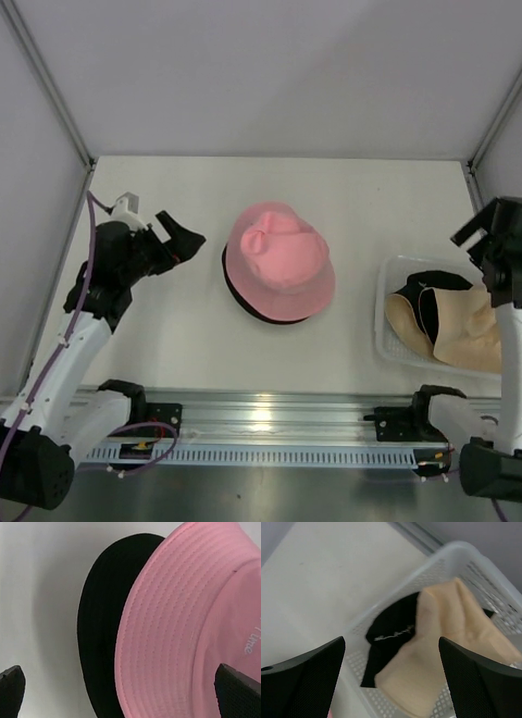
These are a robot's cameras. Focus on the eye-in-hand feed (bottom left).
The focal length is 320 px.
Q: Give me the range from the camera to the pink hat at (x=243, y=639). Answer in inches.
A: 8.8in
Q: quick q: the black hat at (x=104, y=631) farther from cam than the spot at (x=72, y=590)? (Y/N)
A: N
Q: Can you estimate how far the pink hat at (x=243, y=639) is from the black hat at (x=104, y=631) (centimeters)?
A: 11.8cm
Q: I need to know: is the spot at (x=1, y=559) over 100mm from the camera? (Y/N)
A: Y
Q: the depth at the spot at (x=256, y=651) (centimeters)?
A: 21.6cm
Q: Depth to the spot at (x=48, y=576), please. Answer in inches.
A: 14.5in
